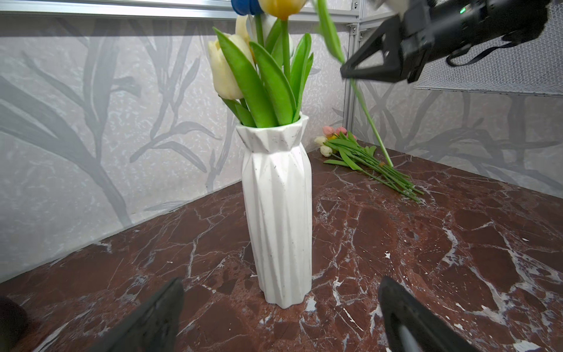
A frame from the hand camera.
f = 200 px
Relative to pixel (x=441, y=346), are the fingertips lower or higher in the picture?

Higher

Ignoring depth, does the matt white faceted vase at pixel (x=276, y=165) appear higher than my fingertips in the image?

Yes

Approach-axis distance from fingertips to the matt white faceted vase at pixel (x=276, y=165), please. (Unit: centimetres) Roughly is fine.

10 cm

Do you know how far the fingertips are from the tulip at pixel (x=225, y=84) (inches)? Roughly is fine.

5 in

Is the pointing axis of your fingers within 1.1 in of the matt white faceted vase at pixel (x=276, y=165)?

Yes

